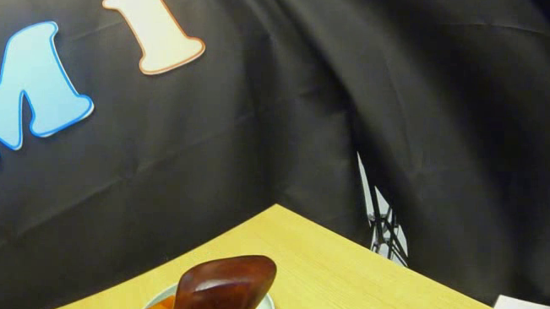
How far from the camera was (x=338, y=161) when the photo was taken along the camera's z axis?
0.68 meters

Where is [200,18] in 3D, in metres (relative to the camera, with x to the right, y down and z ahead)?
(-0.154, -0.387, 0.582)

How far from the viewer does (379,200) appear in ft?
2.44

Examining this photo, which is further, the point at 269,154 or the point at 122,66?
the point at 269,154

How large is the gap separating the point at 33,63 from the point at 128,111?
25.9 cm

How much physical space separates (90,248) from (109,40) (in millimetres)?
524

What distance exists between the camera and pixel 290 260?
383 mm

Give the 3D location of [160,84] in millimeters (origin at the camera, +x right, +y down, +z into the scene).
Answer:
(-234, -179, 531)

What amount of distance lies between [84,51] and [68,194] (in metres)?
0.35

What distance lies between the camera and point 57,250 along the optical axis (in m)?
0.39

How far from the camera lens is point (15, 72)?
0.35 metres

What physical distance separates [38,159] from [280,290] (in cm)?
51.5

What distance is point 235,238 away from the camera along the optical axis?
1.555ft

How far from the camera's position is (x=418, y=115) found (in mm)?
559

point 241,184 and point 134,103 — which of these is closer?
point 134,103

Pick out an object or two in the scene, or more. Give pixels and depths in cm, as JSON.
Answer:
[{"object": "wooden spoon", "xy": [215, 300], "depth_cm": 6.3}]

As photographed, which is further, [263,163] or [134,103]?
[263,163]

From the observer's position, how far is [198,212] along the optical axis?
22.33 inches
